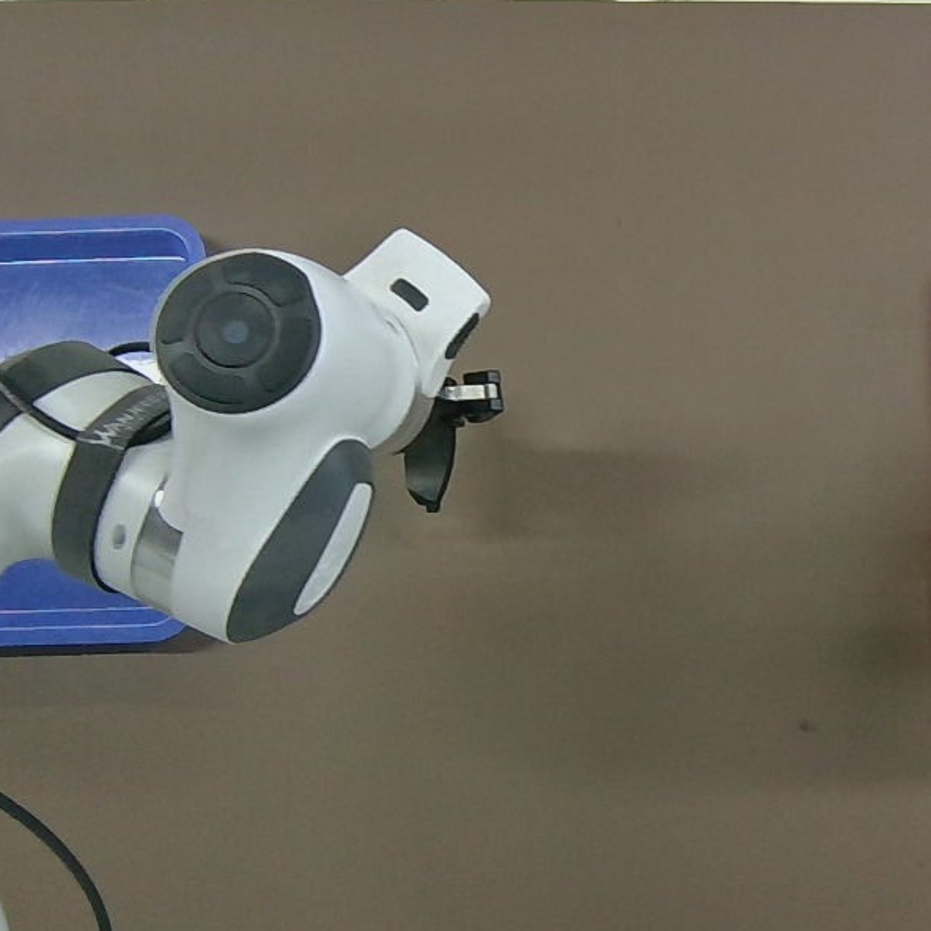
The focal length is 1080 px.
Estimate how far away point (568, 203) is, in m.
0.883
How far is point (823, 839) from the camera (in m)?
0.822
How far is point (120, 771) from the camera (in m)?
0.820
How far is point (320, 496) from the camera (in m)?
0.482
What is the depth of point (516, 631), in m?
0.843
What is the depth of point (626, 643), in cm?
84.2
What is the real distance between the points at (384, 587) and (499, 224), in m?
0.308
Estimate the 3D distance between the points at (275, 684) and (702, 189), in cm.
52.2
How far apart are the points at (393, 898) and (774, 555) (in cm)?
39.2
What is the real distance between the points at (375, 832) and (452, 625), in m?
0.167
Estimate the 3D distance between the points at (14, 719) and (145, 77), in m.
0.526
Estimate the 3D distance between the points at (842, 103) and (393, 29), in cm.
37.6
